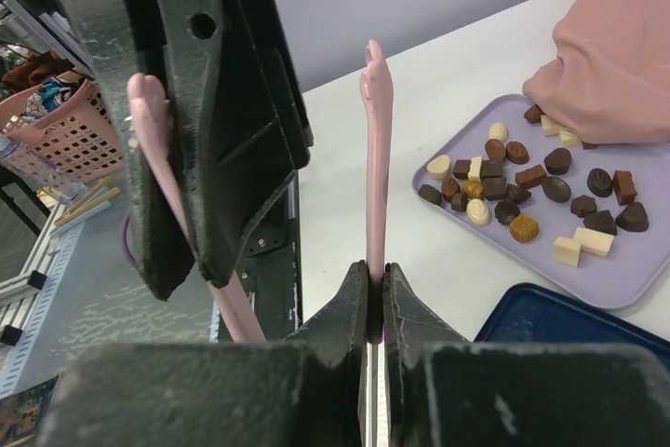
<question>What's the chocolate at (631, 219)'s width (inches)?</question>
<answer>Roughly 1.1 in.</answer>
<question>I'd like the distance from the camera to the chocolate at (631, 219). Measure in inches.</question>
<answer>Roughly 16.3 in.</answer>
